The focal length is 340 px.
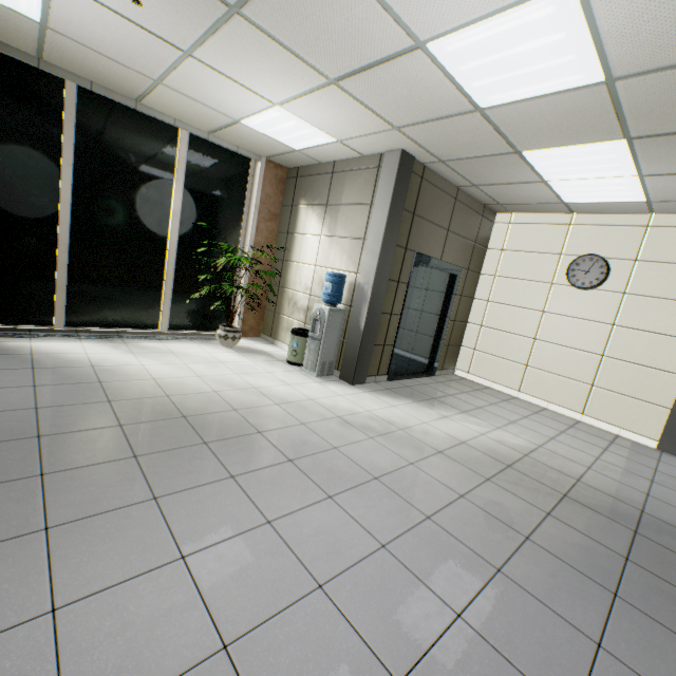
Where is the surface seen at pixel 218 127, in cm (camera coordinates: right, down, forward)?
(-176, -310, 497)

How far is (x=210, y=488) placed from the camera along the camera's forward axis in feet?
7.34

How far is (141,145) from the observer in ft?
16.2

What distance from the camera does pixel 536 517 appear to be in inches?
104

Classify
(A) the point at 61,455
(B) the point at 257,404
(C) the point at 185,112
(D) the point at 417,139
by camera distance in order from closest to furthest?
1. (A) the point at 61,455
2. (B) the point at 257,404
3. (D) the point at 417,139
4. (C) the point at 185,112

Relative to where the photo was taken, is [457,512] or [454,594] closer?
[454,594]

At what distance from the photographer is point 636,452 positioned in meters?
4.56

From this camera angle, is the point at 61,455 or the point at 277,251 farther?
the point at 277,251

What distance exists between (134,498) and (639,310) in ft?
21.7

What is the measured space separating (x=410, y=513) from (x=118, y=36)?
4.87 metres

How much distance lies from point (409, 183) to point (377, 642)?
4.79m

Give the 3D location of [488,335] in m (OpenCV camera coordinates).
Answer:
(2.97, -0.05, 6.66)

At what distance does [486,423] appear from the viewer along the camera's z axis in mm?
4539

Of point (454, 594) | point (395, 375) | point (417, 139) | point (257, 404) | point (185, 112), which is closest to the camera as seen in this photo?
point (454, 594)

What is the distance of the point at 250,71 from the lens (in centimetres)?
331

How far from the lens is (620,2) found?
6.16 ft

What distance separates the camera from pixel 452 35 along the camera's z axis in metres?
2.35

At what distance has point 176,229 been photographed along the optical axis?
5.49 m

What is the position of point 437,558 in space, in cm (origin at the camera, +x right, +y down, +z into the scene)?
(60, 132, 203)

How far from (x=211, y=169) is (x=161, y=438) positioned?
15.5ft

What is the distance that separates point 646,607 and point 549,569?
51cm

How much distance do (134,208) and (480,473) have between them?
5.77 m

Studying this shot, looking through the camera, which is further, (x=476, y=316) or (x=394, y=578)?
(x=476, y=316)
